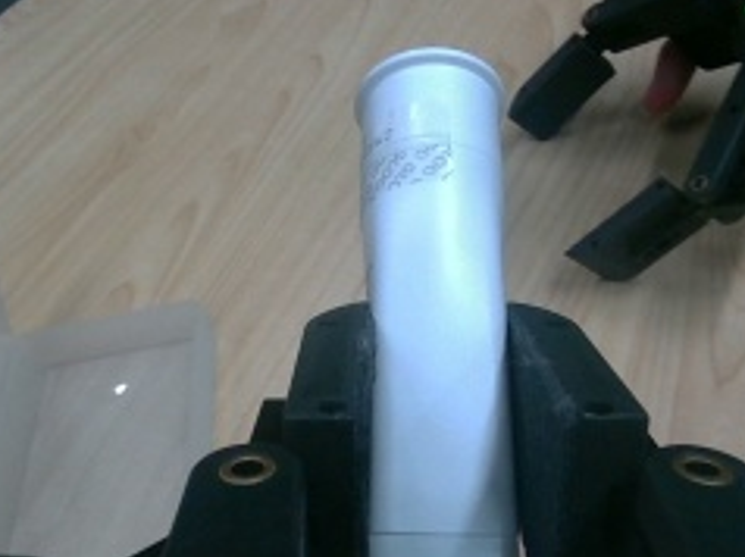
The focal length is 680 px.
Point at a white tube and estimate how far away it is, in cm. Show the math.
Location: (430, 323)
Endpoints: (376, 342), (505, 340)
Apparent span = √((505 − 376)² + (342 − 340)²) = 129 px
Actual span ≈ 1.9 cm
Distance from the camera = focal length × actual span ÷ apparent span = 680 × 1.9 ÷ 129 = 10.0 cm
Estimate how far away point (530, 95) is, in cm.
27.2
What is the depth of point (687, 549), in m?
0.061
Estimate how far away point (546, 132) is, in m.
0.285
